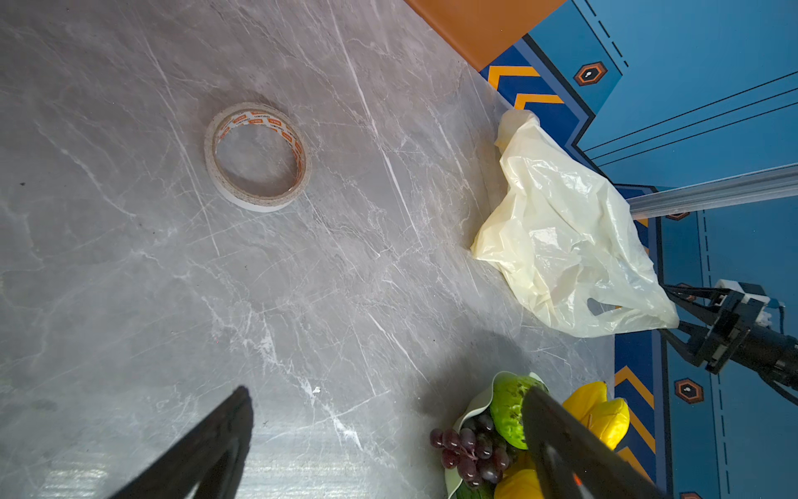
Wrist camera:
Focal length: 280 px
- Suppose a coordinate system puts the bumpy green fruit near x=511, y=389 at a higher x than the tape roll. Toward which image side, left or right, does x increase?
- right
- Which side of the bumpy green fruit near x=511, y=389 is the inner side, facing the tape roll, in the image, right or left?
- left
